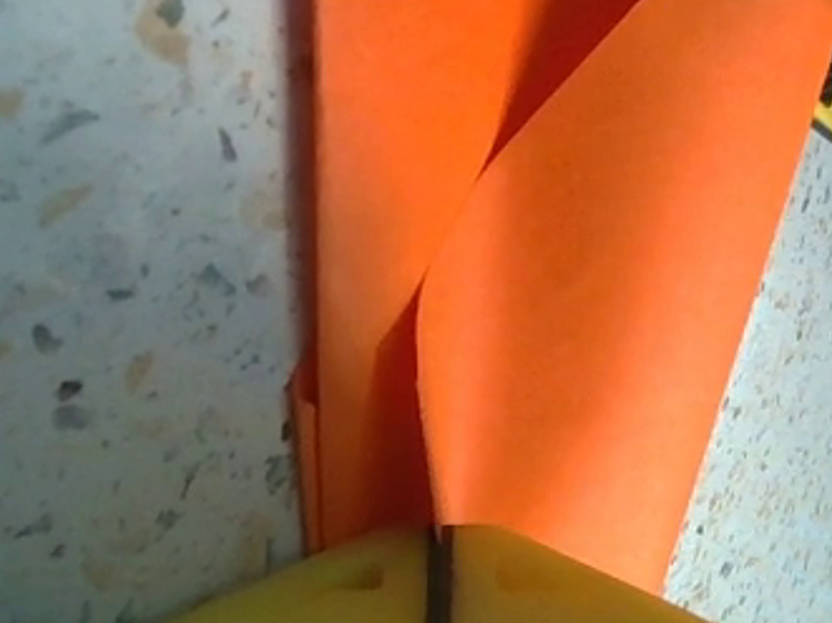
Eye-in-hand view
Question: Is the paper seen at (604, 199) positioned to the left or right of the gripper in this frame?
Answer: right

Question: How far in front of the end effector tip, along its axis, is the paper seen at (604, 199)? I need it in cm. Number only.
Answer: 1.5

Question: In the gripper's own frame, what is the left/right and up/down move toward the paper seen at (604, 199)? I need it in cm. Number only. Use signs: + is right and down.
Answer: [1.5, -3.3]

